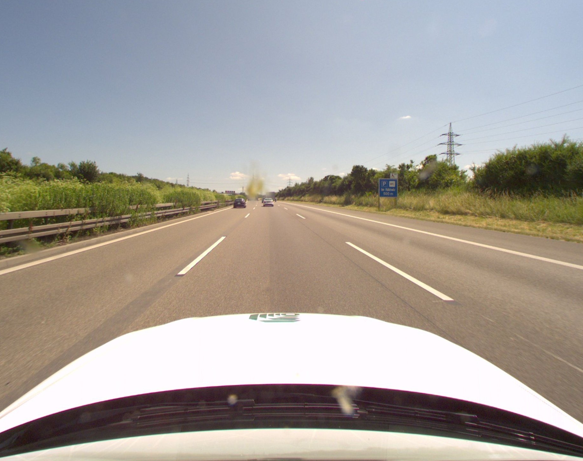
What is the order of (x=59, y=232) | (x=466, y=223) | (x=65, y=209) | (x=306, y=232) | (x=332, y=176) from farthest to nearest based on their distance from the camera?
1. (x=332, y=176)
2. (x=466, y=223)
3. (x=306, y=232)
4. (x=65, y=209)
5. (x=59, y=232)

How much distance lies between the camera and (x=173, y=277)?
19.7 feet

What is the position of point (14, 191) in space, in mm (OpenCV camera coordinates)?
(-7805, -1054, 8105)

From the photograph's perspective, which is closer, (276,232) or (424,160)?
(276,232)

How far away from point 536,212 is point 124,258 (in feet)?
63.3

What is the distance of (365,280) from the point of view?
5.86 metres

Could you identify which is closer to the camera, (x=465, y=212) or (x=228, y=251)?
(x=228, y=251)

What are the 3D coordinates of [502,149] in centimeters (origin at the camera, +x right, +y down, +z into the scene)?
(1517, -586, 2307)

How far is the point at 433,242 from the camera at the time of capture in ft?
34.9

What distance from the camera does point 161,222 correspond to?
1769cm

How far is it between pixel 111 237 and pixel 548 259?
44.4ft

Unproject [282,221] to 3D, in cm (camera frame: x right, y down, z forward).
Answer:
(-65, -63, 1987)

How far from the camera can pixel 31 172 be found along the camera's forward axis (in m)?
40.0

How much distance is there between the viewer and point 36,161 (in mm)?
39160

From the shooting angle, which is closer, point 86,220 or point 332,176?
point 86,220

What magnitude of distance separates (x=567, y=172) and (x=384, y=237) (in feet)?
42.9

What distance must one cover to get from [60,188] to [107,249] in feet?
12.3

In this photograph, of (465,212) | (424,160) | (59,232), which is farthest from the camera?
(424,160)

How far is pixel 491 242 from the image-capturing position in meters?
10.9

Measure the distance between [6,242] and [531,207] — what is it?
22575 mm

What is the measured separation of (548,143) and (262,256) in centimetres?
2079

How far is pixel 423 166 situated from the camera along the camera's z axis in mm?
35532

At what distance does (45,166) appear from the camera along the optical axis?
45.0m
